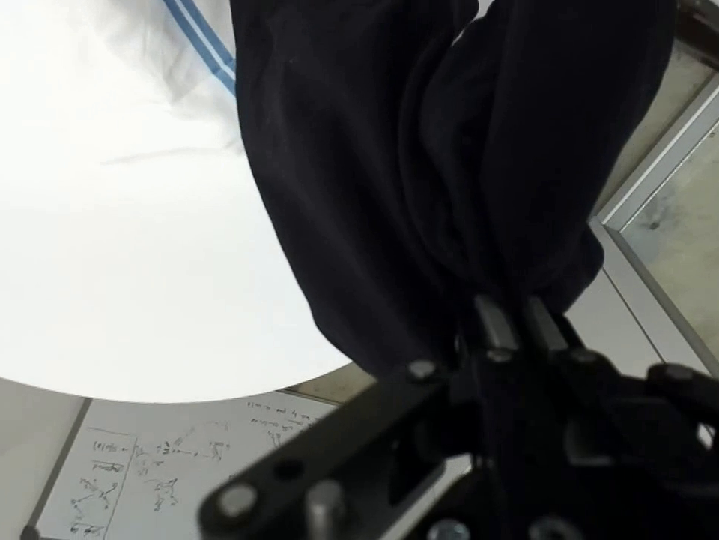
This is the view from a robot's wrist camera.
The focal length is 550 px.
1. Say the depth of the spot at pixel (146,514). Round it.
Close to 1.41 m.
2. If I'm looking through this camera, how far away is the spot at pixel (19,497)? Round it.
That's 1.43 m.
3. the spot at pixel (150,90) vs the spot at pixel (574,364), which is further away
I think the spot at pixel (150,90).
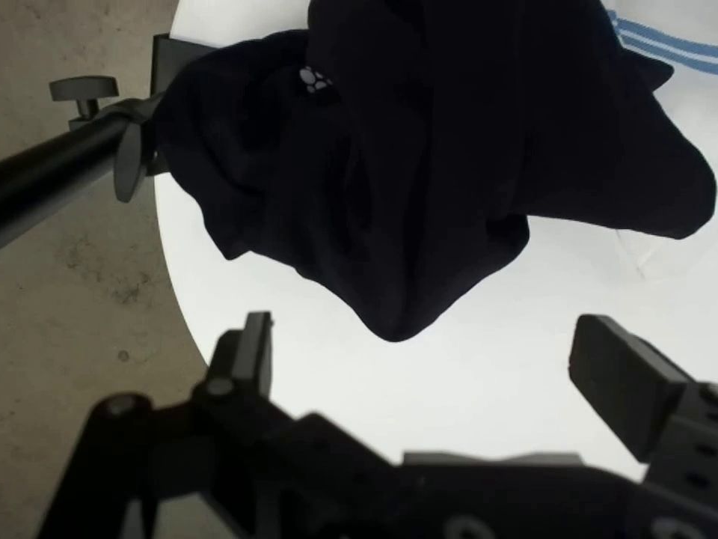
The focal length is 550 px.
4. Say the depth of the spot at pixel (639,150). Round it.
Close to 0.24 m.
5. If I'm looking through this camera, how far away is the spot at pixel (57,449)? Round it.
That's 1.59 m.
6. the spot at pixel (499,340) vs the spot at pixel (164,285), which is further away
I think the spot at pixel (164,285).
